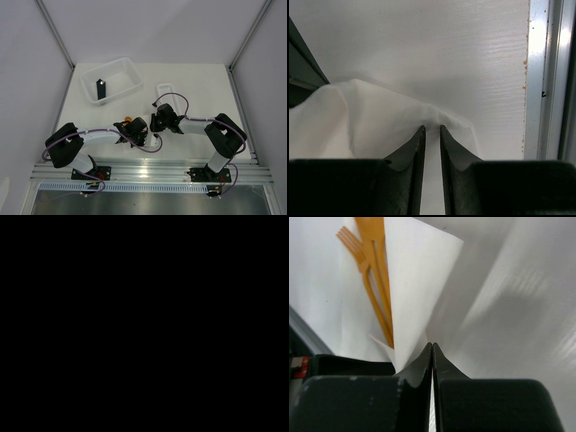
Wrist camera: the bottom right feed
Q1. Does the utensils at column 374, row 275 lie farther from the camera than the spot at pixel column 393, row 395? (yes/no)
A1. Yes.

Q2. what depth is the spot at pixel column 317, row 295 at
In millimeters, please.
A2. About 276 millimeters.

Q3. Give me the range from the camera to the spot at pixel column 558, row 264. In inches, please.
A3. About 4.2 inches.

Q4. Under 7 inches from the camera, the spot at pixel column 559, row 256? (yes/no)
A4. Yes.

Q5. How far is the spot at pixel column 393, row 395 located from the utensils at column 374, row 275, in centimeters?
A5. About 18.0 centimeters.

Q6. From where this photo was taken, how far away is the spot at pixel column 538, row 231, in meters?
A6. About 0.109 meters.

